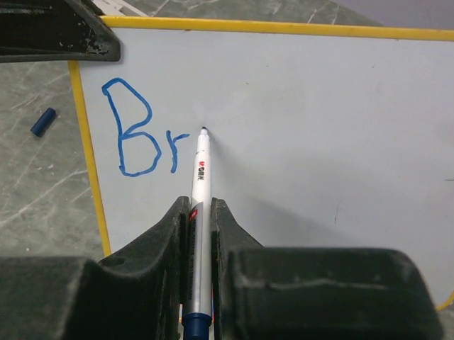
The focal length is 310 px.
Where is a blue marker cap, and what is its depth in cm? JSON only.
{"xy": [47, 117], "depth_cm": 40.4}
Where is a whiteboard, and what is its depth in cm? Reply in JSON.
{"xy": [358, 123], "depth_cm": 21.5}
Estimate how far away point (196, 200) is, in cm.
14.9
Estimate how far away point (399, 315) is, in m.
0.03
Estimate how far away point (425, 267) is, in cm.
29.4
